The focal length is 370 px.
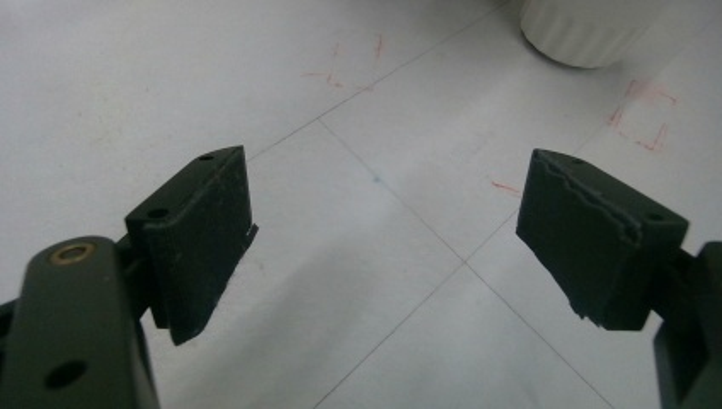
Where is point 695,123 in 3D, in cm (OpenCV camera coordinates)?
(17.2, -4.1, 18.7)

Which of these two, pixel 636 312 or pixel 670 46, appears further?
pixel 670 46

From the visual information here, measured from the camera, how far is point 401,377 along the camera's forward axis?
12.4 cm

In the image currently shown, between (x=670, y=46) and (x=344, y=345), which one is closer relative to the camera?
(x=344, y=345)

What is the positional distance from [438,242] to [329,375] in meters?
0.065

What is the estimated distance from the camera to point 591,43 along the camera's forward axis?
182 mm

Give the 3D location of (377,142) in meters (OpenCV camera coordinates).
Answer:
(0.008, -0.028, 0.171)

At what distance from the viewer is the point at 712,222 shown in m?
0.160

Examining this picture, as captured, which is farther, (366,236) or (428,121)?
(428,121)

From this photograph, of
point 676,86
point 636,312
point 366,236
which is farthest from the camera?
point 676,86

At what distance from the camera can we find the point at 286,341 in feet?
0.417

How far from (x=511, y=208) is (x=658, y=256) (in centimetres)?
9.1

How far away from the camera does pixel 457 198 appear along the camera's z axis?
0.525ft

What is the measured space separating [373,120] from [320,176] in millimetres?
40

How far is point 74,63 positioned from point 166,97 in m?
0.052

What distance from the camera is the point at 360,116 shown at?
0.581ft

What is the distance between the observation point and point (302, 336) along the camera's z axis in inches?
5.05

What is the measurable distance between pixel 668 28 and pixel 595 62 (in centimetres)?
7.8

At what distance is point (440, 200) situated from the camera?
159 millimetres

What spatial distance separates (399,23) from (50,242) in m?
0.196

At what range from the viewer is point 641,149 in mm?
177

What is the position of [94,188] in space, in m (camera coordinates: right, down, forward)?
(-0.107, -0.006, 0.148)

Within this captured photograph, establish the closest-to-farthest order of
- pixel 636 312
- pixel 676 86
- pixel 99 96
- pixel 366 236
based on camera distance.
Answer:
pixel 636 312 < pixel 366 236 < pixel 99 96 < pixel 676 86
